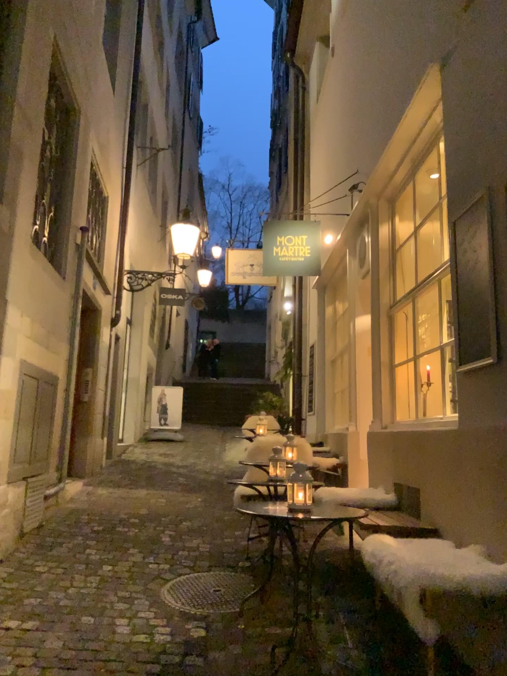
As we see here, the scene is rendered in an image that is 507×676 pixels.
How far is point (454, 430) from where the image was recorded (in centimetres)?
282

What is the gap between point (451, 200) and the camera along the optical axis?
2.72 meters

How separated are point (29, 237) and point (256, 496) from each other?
2.59 m

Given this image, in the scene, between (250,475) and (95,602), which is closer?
(95,602)

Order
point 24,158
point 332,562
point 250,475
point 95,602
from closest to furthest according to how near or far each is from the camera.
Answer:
point 95,602
point 24,158
point 332,562
point 250,475

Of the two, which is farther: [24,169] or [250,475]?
[250,475]

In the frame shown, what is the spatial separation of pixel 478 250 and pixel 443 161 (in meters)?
0.51

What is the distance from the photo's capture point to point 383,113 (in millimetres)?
4301

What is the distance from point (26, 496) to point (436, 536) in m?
3.00

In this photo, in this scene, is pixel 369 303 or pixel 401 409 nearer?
pixel 401 409

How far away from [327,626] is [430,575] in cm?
92

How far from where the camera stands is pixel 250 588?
3.63 meters

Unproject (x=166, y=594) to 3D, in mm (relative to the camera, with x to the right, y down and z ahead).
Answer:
(-527, 1612, 3461)

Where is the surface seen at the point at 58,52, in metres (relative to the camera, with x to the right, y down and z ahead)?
(-1.57, -2.25, 4.58)

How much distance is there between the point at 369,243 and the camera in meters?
4.97

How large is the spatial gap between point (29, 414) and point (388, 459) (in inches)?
106

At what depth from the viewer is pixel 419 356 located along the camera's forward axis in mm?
3959

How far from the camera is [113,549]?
4.21 m

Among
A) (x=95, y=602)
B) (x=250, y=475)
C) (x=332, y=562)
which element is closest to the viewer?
(x=95, y=602)

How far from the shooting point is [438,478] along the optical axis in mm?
2984

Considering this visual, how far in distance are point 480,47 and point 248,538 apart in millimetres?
3788

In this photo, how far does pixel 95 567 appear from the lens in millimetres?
3793

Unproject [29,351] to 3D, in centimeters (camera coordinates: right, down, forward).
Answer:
(-164, 15, 415)
